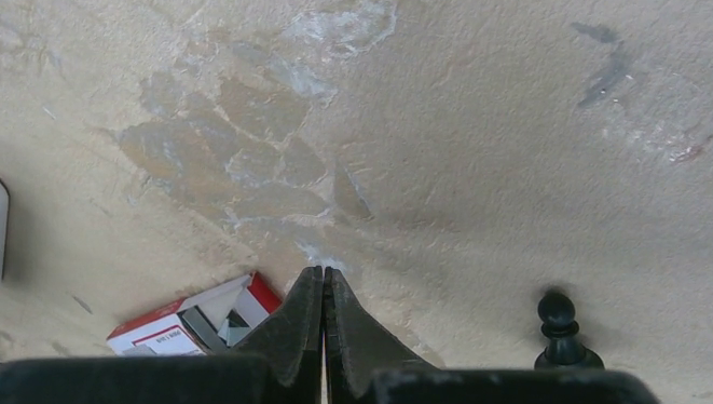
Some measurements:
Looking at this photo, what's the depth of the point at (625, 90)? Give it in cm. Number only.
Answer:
11.4
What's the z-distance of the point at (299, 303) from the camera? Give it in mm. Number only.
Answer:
107
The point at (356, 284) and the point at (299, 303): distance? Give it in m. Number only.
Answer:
0.074
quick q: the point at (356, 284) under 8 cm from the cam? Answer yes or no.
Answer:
No.
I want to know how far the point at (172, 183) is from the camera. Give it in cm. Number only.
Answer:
17.5
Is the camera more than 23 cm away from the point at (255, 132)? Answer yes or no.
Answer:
No.
